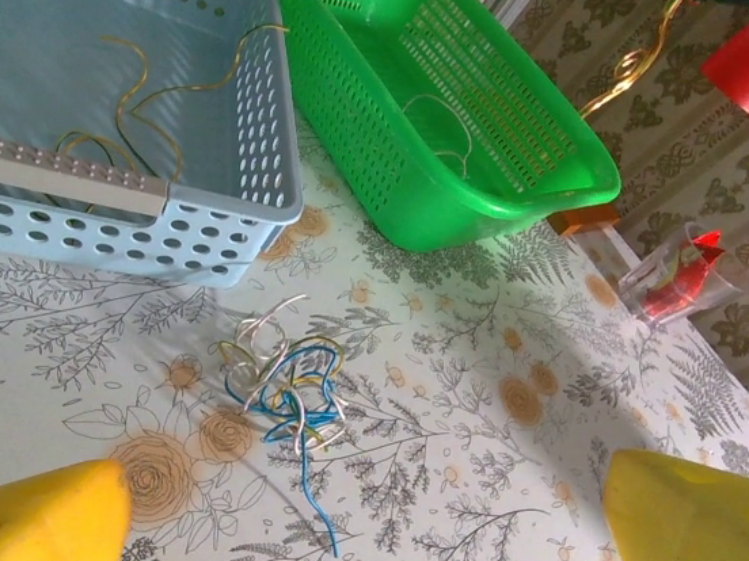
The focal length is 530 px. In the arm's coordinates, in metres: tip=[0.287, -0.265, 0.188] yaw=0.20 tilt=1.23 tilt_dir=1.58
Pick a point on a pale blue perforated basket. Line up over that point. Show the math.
Pale blue perforated basket: pixel (18, 71)
Going straight down, the gripper lands: below the image
Gap right in the image ≈ -0.159 m
Gap up in the image ≈ 0.281 m
Image right, in the arm's axes = (cos(yaw), sin(yaw)) = (cos(0.20), sin(0.20)) = (0.980, 0.199)
Image up, in the arm's axes = (-sin(yaw), cos(yaw)) = (-0.199, 0.980)
Move = gap right · image right + gap up · image up = -0.159 · (0.980, 0.199) + 0.281 · (-0.199, 0.980) = (-0.212, 0.244) m
Goal = tip + move = (0.287, -0.265) + (-0.212, 0.244) = (0.075, -0.021) m
Length of the move = √((-0.212)² + 0.244²) = 0.323 m
Already lined up (within 0.02 m)? 0.323 ≥ 0.02, so no
